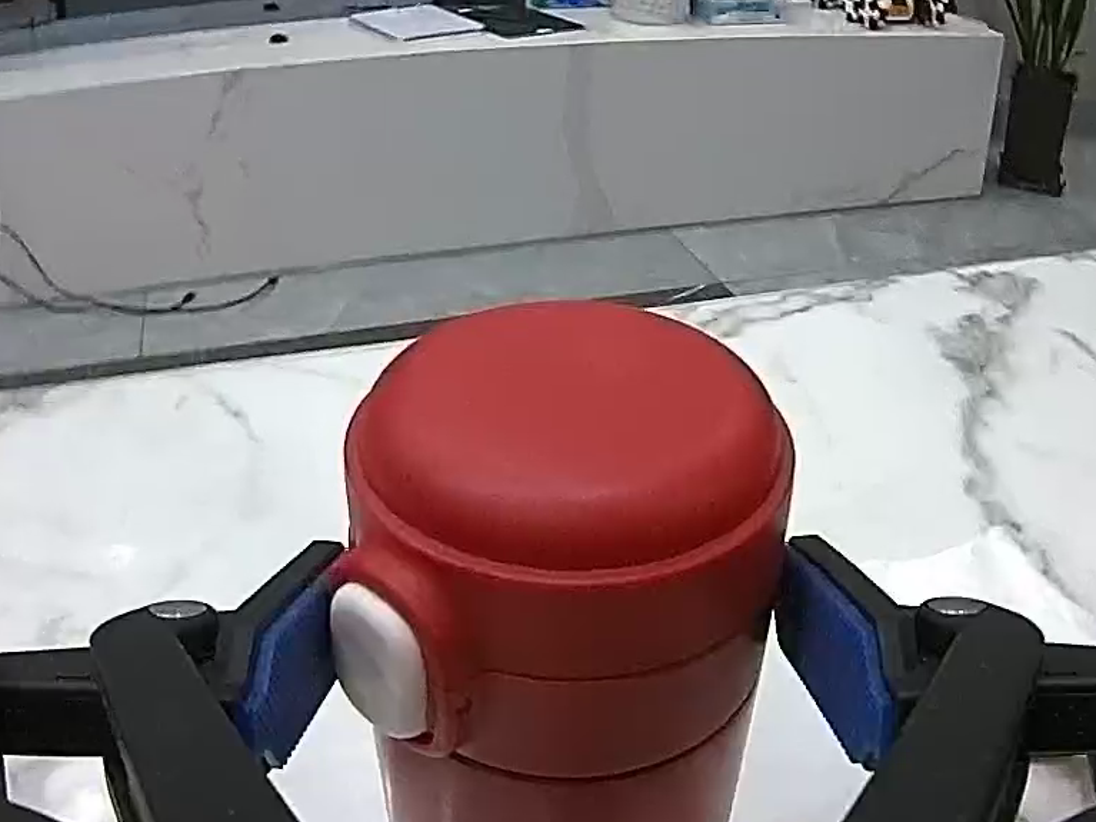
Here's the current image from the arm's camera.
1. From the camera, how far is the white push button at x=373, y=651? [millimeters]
Maybe 122 millimeters.
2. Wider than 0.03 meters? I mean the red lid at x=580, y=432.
yes
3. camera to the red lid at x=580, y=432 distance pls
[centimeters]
The depth is 12.4 centimeters.
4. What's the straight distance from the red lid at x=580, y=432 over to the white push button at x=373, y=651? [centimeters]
Looks like 3.6 centimeters.
